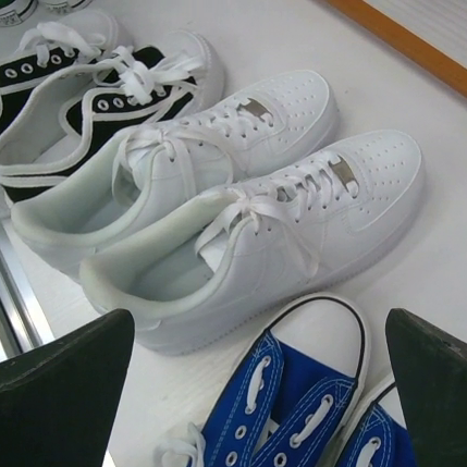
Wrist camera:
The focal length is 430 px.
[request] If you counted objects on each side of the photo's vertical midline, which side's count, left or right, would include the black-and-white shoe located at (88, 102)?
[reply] Left.
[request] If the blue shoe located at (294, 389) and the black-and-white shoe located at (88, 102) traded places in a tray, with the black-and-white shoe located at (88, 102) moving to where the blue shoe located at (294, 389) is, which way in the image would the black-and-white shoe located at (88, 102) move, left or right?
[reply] Right.
